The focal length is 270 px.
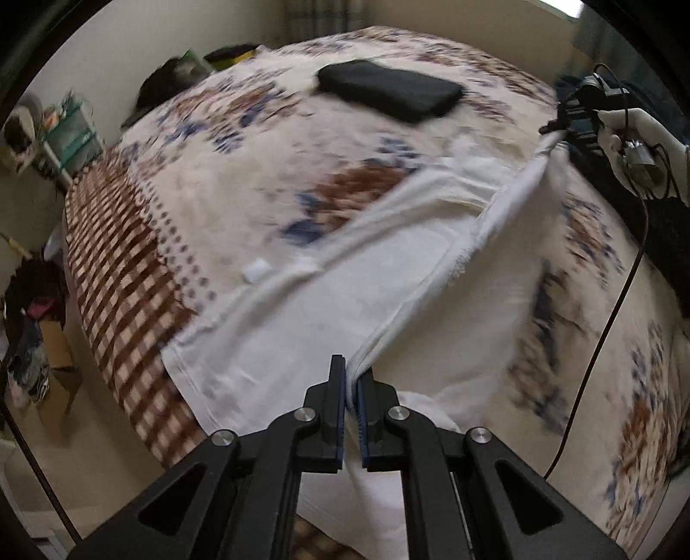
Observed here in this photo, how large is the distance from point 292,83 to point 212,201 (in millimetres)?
432

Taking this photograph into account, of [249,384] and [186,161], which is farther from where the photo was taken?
[186,161]

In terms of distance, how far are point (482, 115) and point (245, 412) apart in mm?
714

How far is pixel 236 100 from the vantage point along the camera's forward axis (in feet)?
1.457

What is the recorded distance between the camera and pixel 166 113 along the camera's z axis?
44.1 centimetres

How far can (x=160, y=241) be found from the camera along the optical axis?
0.276 m

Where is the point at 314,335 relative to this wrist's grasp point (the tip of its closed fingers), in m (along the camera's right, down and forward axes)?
(-0.032, 0.007, 0.107)

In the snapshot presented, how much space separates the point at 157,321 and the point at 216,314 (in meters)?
0.080

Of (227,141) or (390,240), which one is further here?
(227,141)

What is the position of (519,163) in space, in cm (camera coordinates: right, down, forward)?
(34.0, -25.4, 38.0)

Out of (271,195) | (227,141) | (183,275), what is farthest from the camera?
(227,141)

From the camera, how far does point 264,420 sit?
0.649 feet

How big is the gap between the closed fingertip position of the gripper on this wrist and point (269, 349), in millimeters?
127

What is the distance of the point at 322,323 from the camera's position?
0.243 meters

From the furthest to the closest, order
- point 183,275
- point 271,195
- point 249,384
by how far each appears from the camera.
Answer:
point 271,195, point 183,275, point 249,384

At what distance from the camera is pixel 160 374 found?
0.691 ft

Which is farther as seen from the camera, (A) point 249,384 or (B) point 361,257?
(B) point 361,257

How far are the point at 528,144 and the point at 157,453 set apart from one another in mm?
834

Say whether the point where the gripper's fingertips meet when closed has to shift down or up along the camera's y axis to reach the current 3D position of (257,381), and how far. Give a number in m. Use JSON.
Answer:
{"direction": "down", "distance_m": 0.047}

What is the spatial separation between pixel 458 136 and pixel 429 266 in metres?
0.329

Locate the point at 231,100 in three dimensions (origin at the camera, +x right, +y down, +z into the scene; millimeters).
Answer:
(-281, -463, 448)

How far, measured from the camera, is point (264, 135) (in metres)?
0.373

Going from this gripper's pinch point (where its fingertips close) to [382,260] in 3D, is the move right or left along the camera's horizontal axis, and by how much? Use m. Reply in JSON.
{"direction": "right", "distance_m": 0.037}

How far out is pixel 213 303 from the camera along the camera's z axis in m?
0.249

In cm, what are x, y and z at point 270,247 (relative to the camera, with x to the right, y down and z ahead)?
(-8.8, -5.0, 28.0)

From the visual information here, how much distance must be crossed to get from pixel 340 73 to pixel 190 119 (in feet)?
1.157

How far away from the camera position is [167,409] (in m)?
0.196
